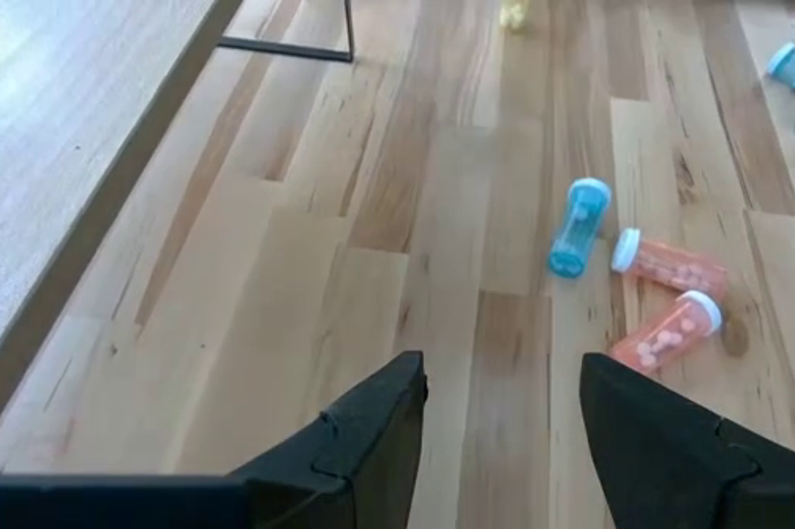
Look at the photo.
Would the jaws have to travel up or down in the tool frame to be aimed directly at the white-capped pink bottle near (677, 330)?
down
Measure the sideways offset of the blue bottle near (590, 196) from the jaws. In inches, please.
2.7 right
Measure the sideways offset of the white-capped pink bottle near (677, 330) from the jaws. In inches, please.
4.3 right
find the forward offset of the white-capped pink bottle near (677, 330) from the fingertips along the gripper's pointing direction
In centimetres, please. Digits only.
16.6
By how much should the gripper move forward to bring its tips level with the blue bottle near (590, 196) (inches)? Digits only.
8.9
